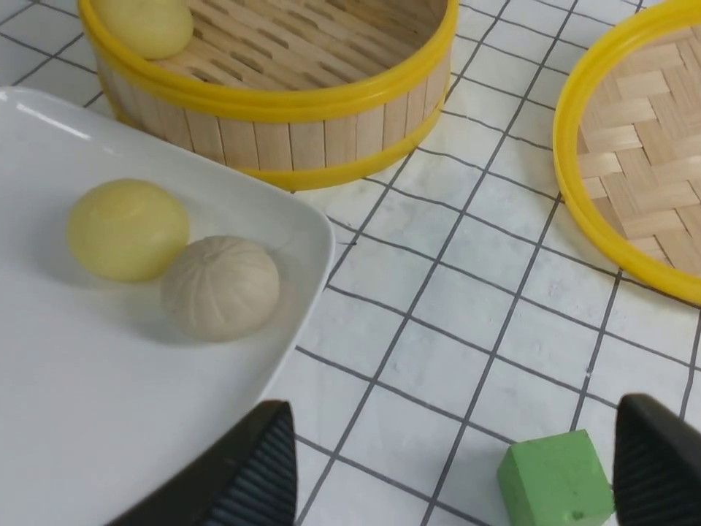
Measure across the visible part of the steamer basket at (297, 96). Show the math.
Actual size ≈ 19.8 cm
Opposite edges: (106, 94), (444, 94)
Size in pixels = 444 - 106 = 338 px
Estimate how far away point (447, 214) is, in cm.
39.0
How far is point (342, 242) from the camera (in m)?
0.37
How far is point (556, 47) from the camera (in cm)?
49.9
